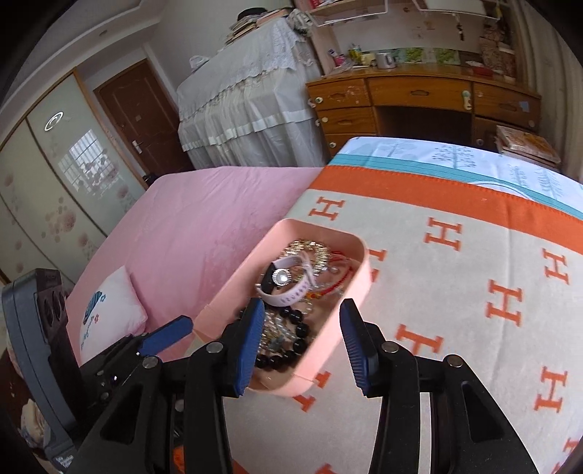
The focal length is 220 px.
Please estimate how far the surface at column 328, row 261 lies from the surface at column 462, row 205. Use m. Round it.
A string stretched from the surface at column 328, row 261 to the surface at column 462, row 205 would measure 0.21 meters.
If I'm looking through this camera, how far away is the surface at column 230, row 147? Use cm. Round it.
Looking through the camera, the surface at column 230, row 147 is about 161 centimeters away.
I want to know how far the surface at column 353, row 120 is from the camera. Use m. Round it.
The distance from the camera to the surface at column 353, row 120 is 1.04 meters.
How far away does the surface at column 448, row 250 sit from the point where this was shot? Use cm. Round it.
The surface at column 448, row 250 lies at roughly 22 centimeters from the camera.
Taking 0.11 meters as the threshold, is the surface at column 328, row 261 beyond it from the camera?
yes
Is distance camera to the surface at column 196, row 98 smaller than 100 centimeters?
no
